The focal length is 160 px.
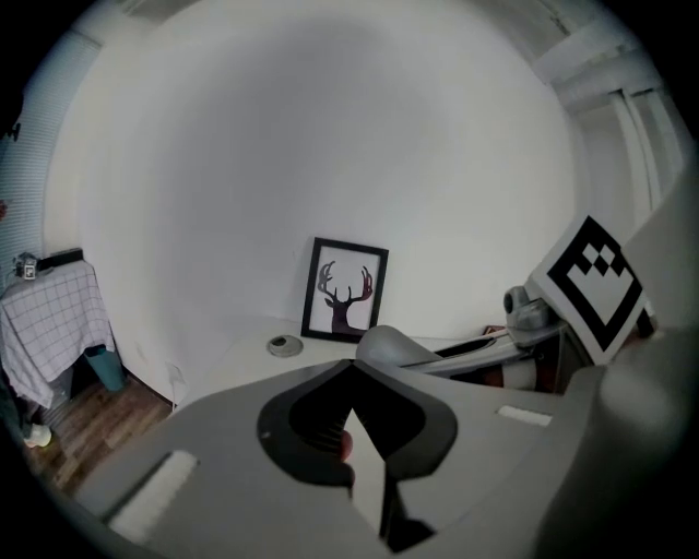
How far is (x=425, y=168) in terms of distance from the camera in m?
0.307

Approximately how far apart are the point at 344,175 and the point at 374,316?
0.302 m

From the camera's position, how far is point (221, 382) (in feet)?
0.577

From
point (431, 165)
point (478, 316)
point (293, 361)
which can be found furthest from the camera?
point (478, 316)

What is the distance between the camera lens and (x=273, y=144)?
0.929ft

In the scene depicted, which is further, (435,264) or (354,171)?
(435,264)

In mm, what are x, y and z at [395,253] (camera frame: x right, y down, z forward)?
(102, -55, 349)

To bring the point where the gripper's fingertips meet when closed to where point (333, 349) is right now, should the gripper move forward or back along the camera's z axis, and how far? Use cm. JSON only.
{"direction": "forward", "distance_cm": 19.8}

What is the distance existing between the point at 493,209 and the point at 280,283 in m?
0.562

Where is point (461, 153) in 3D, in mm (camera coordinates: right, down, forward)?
(271, -305, 295)

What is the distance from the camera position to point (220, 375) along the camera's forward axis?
18.7 cm

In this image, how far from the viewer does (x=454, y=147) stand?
29.2cm

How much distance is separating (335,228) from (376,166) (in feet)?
0.525

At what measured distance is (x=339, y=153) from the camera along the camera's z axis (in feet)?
0.972

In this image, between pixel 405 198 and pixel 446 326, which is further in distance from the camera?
pixel 446 326

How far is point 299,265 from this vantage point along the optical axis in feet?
1.136

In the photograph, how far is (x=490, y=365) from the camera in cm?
6.8

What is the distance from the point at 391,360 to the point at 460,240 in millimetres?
353

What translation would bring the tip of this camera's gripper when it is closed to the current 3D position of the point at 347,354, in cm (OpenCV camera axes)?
(-1.1, 9.3, 19.3)

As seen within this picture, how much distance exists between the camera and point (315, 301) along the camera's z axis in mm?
328

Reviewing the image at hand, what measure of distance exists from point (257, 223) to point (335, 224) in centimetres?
17.4

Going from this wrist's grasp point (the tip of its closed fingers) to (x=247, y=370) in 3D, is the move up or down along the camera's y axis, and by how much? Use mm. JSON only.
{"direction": "down", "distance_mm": 90}

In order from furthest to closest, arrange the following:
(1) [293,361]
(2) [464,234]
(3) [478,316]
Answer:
(3) [478,316] → (2) [464,234] → (1) [293,361]

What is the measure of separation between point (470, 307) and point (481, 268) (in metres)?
0.109

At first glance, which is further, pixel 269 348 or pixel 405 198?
pixel 405 198

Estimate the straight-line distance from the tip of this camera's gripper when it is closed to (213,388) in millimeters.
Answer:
223

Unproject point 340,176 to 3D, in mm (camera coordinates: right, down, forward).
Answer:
(-19, -213, 309)
